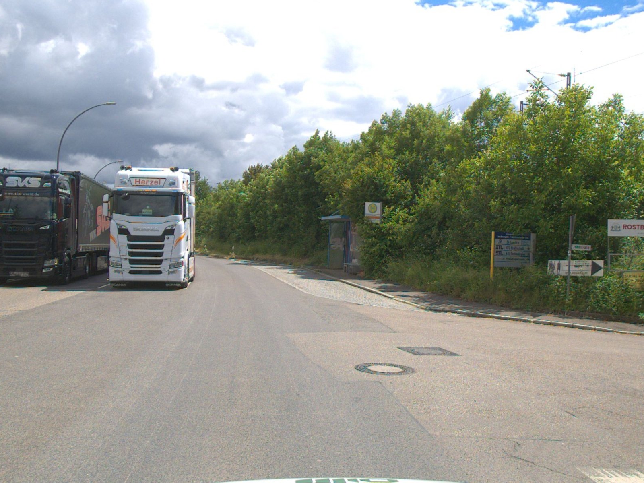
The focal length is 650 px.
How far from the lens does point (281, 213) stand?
48382mm

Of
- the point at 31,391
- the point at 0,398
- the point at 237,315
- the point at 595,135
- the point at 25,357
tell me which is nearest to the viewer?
the point at 0,398

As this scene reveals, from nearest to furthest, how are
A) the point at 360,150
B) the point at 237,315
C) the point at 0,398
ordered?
1. the point at 0,398
2. the point at 237,315
3. the point at 360,150

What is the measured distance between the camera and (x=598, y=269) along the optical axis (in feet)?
61.1

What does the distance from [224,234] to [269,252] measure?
71.0 feet

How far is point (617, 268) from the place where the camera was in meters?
18.9

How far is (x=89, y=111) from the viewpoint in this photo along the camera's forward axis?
4296cm

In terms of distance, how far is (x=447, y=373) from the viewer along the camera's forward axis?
8123 millimetres

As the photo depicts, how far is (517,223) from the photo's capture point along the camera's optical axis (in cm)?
2208

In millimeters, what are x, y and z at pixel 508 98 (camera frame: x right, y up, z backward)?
(7400, 5432, -25851)

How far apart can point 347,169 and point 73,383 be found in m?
32.8

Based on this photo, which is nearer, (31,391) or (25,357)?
(31,391)

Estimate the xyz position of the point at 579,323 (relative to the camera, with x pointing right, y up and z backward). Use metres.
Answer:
(6.43, -1.95, -16.34)

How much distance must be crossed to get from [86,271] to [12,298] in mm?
9105

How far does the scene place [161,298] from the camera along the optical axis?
18.3 metres

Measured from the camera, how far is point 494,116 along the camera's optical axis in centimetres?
2651

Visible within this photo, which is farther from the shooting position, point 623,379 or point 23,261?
point 23,261

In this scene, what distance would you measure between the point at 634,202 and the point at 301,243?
95.8ft

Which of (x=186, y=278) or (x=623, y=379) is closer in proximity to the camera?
(x=623, y=379)

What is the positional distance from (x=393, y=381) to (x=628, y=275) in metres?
13.2

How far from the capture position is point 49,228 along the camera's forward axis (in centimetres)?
2189

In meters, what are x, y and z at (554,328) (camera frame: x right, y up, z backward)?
(5.56, -1.97, -15.60)

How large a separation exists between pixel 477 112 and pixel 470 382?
19.7m
